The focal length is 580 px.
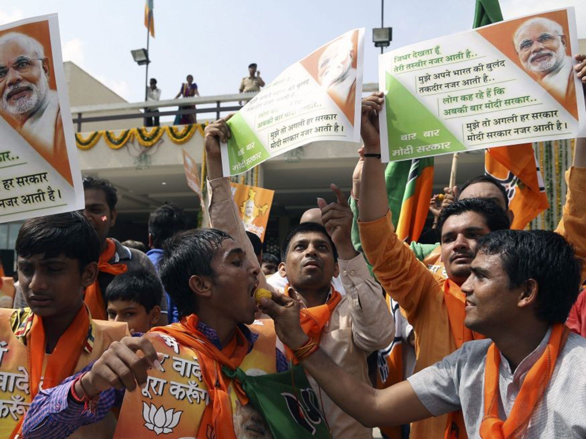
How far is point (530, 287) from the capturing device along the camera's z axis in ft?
5.33

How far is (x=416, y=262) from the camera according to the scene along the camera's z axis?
2.20 m

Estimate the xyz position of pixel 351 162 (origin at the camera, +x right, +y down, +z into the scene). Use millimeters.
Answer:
(1092, -1055, 10766)

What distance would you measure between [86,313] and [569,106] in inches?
68.0

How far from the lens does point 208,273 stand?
192 centimetres

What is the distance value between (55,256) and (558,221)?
30.5 feet

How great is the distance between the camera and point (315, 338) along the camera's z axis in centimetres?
206

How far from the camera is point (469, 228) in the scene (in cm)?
223

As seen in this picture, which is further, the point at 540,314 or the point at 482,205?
the point at 482,205

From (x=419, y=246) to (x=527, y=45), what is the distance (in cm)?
126

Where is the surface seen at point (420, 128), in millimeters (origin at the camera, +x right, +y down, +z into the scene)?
(458, -328, 2078)

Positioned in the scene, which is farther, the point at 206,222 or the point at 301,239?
the point at 206,222

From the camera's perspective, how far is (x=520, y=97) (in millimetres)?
2006

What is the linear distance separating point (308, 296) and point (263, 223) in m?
2.57

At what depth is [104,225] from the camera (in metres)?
2.94

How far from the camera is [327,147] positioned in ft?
34.3

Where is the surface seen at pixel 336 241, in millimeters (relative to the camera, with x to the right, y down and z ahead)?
(154, 76, 2041)

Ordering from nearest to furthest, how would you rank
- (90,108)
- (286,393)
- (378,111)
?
(286,393) → (378,111) → (90,108)

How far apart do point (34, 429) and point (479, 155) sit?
8.96 metres

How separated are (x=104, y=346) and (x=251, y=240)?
2.03m

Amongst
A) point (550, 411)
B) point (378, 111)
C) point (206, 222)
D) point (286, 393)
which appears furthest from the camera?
point (206, 222)

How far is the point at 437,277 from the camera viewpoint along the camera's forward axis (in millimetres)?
2396

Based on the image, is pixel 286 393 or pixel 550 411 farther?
pixel 286 393
